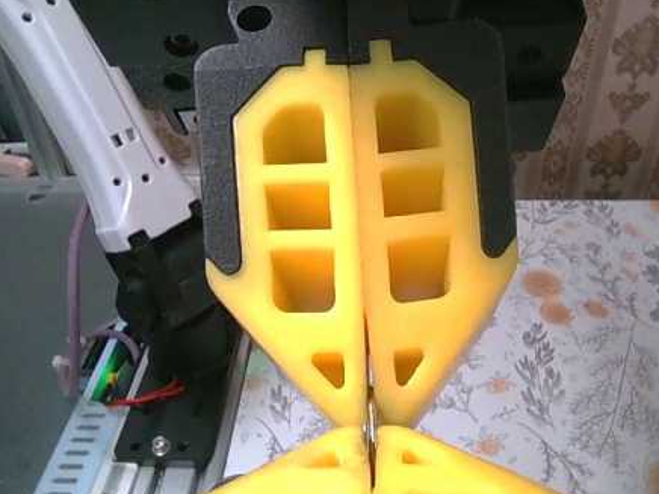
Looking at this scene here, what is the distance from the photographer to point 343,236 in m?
0.095

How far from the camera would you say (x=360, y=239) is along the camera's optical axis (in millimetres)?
95

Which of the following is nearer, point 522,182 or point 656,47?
point 656,47

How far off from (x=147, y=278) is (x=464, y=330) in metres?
0.340

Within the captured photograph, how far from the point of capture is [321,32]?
0.330 feet

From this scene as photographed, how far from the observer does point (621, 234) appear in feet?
2.033

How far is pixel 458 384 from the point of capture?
48.0cm

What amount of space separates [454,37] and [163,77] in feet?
0.227

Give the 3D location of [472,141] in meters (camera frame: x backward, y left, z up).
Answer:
(-0.095, -0.023, 0.017)

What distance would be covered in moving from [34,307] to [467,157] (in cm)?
57.7

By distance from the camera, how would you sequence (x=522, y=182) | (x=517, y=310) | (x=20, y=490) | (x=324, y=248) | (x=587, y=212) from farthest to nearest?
(x=522, y=182) > (x=587, y=212) > (x=517, y=310) > (x=20, y=490) > (x=324, y=248)

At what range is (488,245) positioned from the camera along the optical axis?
3.65 inches

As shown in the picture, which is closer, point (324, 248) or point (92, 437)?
point (324, 248)

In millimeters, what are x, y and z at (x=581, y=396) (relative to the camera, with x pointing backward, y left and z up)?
(-464, -202, -120)

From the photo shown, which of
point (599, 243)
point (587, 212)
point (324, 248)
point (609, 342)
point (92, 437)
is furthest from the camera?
point (587, 212)

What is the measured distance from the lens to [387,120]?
0.101m

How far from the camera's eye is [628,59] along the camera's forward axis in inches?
25.17

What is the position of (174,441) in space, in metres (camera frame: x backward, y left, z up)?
(-0.446, 0.114, -0.144)

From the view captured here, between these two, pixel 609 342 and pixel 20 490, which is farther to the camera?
pixel 609 342

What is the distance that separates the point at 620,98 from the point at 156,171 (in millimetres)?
544

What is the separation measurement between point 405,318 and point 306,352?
0.017m

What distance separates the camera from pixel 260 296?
9.6 centimetres

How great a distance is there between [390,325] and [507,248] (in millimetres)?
22
